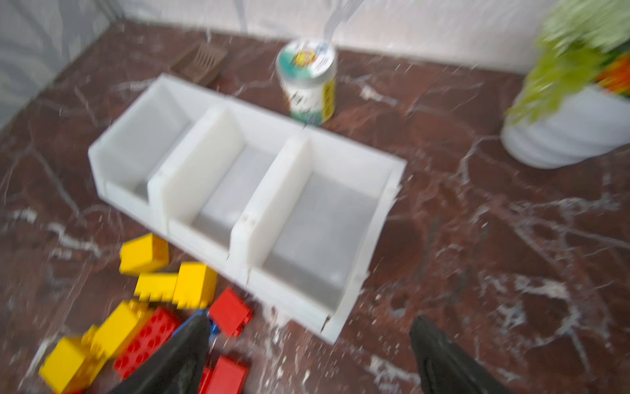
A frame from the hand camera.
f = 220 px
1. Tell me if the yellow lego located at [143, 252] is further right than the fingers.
Nope
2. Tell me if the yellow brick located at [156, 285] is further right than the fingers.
Nope
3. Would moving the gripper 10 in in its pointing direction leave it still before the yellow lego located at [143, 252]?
Nope
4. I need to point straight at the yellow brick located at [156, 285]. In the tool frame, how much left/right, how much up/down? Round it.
0.17 m to the left, then 0.11 m down
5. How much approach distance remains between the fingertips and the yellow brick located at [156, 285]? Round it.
0.13 m
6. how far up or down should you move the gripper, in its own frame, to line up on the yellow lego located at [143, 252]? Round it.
0.09 m down
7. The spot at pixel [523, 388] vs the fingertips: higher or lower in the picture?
Lower
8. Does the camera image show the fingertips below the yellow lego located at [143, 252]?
Yep
